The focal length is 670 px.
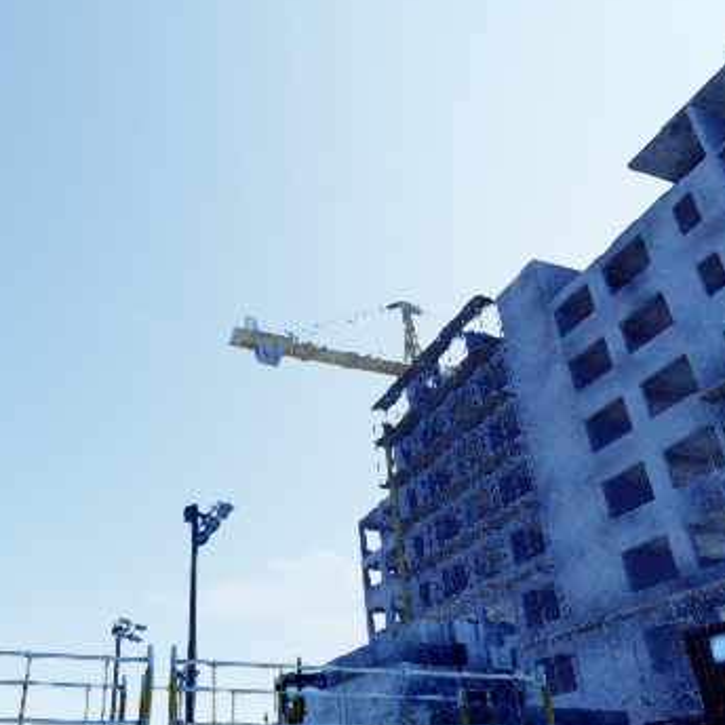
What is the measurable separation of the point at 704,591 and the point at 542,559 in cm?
1121

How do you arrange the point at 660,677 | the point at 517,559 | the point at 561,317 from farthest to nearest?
the point at 561,317
the point at 517,559
the point at 660,677

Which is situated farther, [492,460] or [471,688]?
[492,460]

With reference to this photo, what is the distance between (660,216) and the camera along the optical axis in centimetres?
4031

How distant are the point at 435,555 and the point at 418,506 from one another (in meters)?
6.31

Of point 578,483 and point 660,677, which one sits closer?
point 660,677

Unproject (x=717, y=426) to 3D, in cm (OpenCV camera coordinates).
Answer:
(1594, 341, 3415)

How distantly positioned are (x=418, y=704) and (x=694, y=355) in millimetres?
30803

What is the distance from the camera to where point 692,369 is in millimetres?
36121

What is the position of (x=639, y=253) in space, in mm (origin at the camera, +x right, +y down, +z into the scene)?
(15436, -5676, 43532)

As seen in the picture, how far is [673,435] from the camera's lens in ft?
118

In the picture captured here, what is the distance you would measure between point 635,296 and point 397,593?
96.8 feet

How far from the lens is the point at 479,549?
155 feet

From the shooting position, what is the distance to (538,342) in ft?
153

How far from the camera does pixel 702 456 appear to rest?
38.7 metres

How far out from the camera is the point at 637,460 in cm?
3755

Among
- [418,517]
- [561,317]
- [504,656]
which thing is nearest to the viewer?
[504,656]

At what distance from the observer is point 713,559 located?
40.5 m

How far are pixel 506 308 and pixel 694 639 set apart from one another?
2999cm

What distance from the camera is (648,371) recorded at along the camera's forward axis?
3844 centimetres

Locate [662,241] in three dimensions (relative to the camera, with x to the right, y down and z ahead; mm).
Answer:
(15180, -5786, 39755)

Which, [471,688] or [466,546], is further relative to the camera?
[466,546]

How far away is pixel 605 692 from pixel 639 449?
12.7 metres
